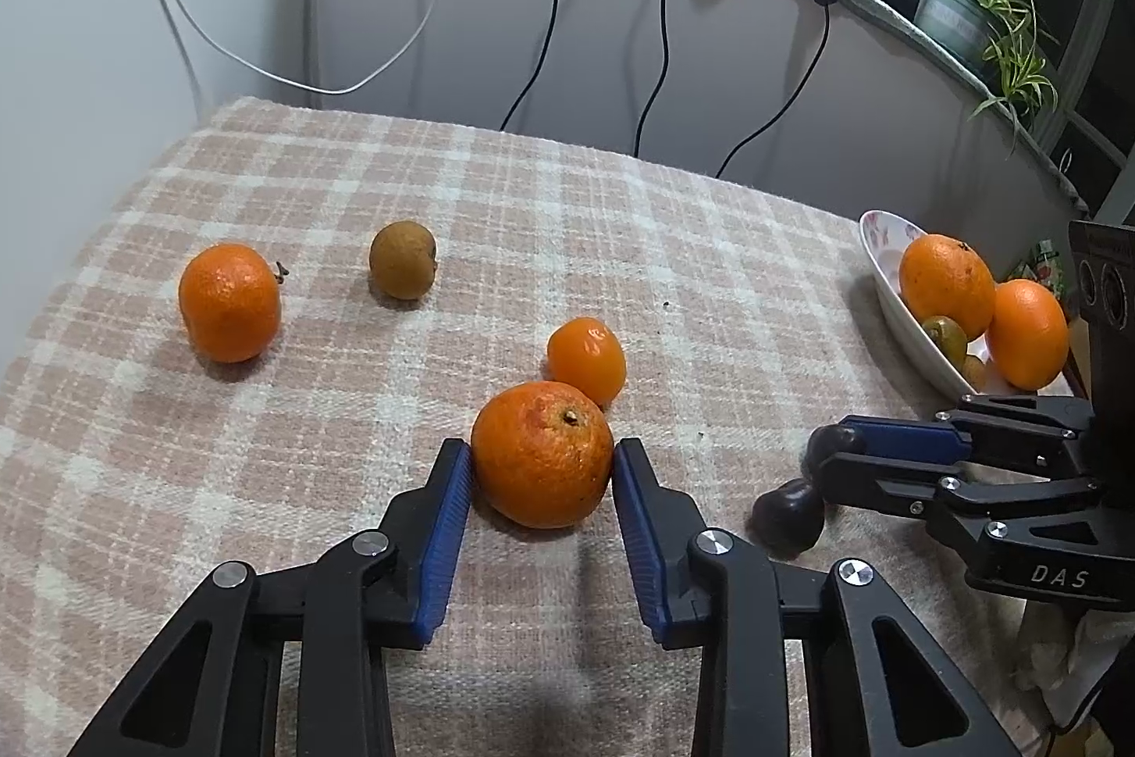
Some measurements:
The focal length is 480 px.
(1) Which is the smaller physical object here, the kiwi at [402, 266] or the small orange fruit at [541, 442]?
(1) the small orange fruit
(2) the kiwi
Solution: 2
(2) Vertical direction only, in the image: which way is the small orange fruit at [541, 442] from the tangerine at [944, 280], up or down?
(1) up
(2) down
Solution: 2
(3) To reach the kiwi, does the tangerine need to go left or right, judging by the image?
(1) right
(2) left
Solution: 2
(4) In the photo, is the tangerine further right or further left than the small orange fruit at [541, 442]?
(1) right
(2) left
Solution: 1
